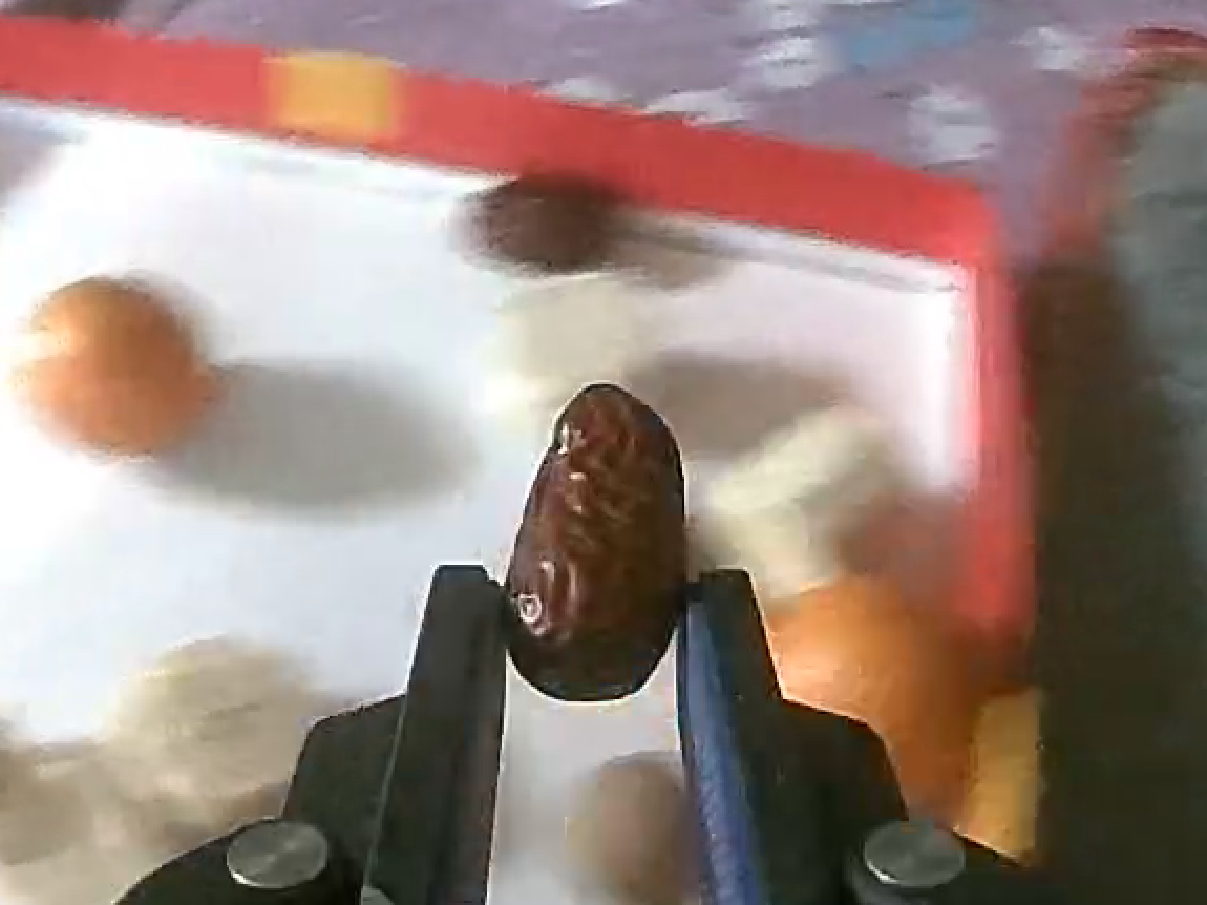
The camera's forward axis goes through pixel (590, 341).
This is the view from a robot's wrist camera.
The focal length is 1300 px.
If the camera's axes are x right, y down, z forward, what are the coordinates of the dark brown date relative to the camera, in centimetres?
=> (0.1, 2.2, 11.9)
